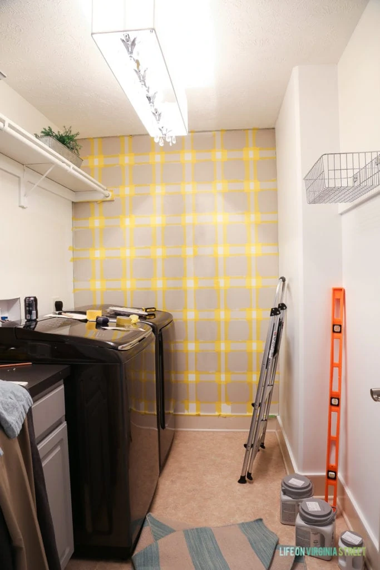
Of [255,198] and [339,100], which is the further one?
[255,198]

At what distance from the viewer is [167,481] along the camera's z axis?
2.41 m

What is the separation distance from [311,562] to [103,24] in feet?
8.02

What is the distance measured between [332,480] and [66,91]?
2819mm

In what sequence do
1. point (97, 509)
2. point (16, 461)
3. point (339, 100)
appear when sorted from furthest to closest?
point (339, 100), point (97, 509), point (16, 461)

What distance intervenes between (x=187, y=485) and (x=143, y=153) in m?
2.55

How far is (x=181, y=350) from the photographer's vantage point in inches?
126

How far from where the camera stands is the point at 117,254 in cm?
322

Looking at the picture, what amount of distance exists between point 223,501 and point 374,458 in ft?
3.17

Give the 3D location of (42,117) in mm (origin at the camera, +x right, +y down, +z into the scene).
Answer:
(-1086, -1227, 2754)

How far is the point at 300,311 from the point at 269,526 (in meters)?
1.15

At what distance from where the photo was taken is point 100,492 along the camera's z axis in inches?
64.0

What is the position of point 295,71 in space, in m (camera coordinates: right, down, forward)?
(0.63, -1.27, 2.23)

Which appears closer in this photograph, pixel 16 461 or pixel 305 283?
pixel 16 461

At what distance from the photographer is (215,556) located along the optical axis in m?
1.73

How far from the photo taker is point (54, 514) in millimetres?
1444

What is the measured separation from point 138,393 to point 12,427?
32.5 inches

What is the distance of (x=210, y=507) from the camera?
2.13 m

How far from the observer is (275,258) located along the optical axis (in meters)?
3.11

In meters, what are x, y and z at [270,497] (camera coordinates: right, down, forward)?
(0.47, 1.25, 2.22)

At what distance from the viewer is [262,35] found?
1.92 metres

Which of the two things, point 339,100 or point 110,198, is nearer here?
point 339,100

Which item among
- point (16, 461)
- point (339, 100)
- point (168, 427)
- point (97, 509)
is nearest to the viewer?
point (16, 461)
